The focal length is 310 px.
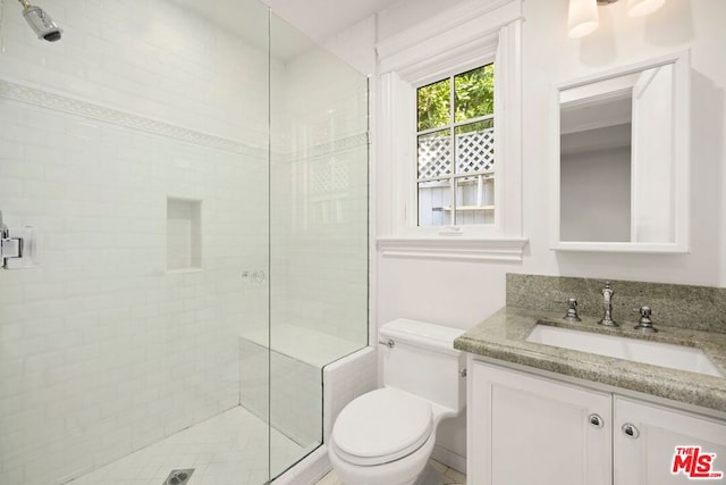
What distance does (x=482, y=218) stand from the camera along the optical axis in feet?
5.38

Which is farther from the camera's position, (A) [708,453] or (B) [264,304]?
(B) [264,304]

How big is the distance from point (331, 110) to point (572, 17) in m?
1.31

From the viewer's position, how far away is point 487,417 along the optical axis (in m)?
1.02

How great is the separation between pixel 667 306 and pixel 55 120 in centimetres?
258

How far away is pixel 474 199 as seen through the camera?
5.47ft

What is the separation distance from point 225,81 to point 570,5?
1.82 metres

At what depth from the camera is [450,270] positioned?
165 centimetres

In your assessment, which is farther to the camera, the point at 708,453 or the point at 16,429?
the point at 16,429

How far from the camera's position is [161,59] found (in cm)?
168

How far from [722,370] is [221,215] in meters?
2.17

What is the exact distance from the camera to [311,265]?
2.13m

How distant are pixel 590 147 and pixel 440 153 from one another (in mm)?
731

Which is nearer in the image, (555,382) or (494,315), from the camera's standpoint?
(555,382)

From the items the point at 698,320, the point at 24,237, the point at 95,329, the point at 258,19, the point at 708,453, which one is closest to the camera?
the point at 708,453

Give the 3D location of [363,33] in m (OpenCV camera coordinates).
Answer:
(0.00, -1.34, 2.00)

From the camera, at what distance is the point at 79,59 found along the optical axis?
1.40 m

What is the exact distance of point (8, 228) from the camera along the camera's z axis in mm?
1220

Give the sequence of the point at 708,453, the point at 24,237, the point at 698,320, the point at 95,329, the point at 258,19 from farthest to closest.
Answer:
the point at 258,19 > the point at 95,329 > the point at 24,237 > the point at 698,320 > the point at 708,453

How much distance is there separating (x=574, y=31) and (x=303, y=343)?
203 cm

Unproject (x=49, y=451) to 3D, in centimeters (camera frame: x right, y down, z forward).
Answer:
(-137, 91, 136)

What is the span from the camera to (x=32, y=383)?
4.40 ft

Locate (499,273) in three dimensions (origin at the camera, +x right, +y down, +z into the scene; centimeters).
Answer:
(66, 15, 149)
